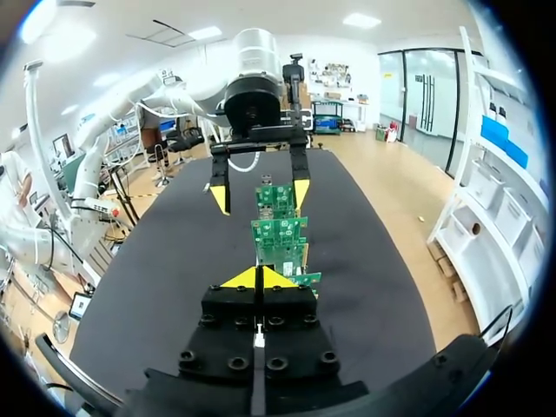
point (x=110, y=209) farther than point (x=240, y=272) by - 22.6 centimetres
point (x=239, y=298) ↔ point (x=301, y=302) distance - 2.8 centimetres
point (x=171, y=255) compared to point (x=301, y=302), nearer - point (x=301, y=302)
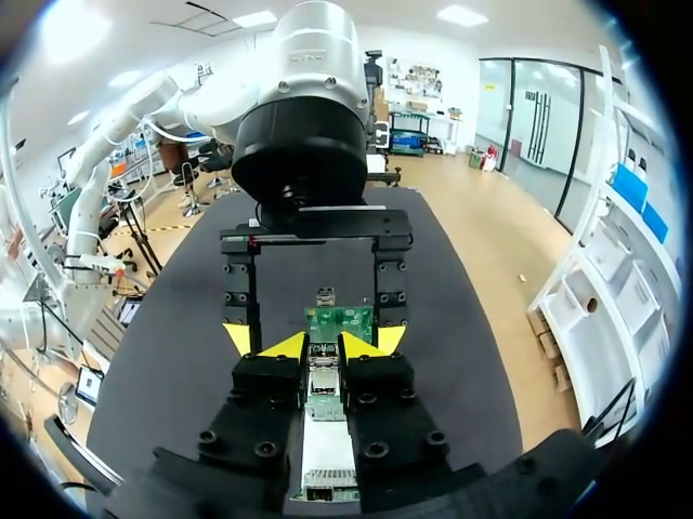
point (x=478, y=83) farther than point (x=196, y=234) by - 212.5 centimetres
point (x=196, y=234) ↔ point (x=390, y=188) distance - 59.5 centimetres
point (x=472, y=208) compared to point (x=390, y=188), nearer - point (x=390, y=188)
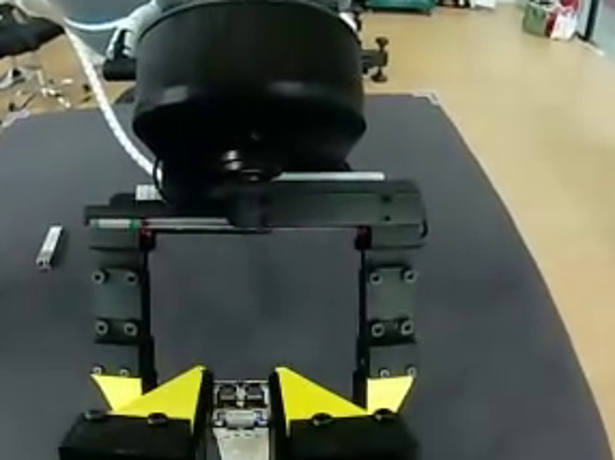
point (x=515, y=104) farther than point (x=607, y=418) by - 123.1 centimetres
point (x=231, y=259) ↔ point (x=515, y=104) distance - 226.3 centimetres
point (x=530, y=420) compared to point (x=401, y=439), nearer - point (x=401, y=439)
